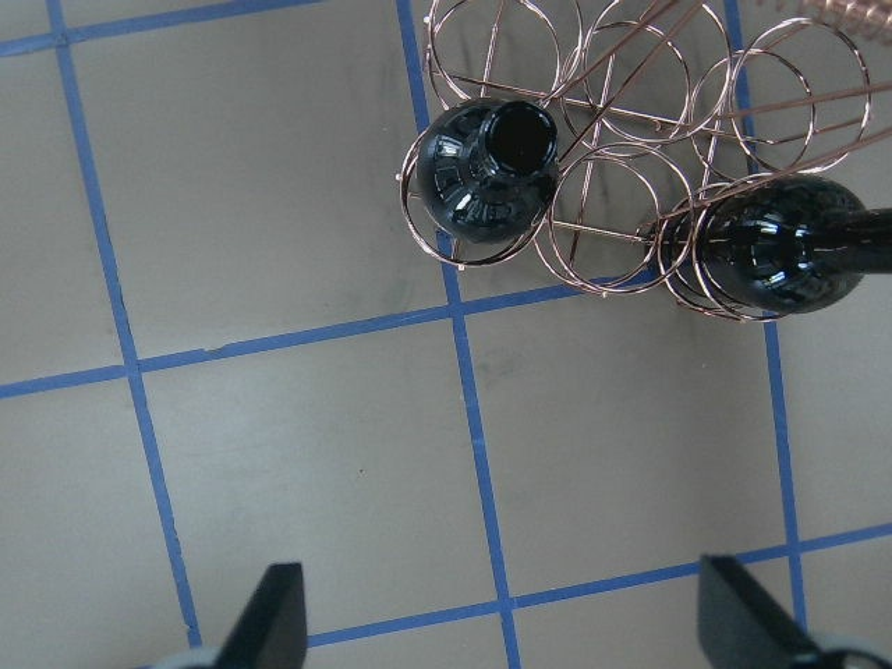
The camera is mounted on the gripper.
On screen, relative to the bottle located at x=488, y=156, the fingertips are lower.
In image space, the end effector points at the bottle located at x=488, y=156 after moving up.
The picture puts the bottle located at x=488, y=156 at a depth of 9 in.
